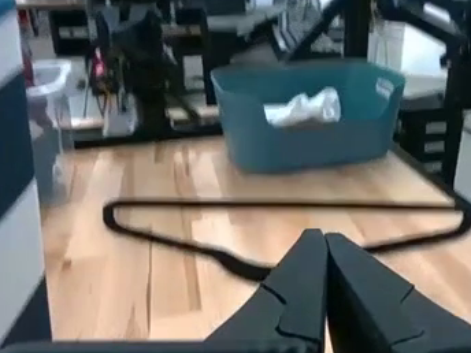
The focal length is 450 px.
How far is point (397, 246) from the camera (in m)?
0.45
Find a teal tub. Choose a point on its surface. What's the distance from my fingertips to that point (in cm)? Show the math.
Where the fingertips would meet: pixel (324, 250), depth ≈ 11.0 cm
Teal tub: pixel (307, 140), depth ≈ 61.4 cm
Forward = object depth − fingertip depth = 61.4 − 11.0 = 50.4 cm
Right of the fingertips ≈ 2.4 cm
Down from the fingertips ≈ -6.4 cm
Distance = √(forward² + right² + down²) = √(50.4² + 2.4² + (-6.4)²) = 50.9 cm
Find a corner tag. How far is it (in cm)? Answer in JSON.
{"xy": [385, 88], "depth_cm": 67.0}
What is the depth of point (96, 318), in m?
0.37
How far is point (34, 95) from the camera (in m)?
0.49
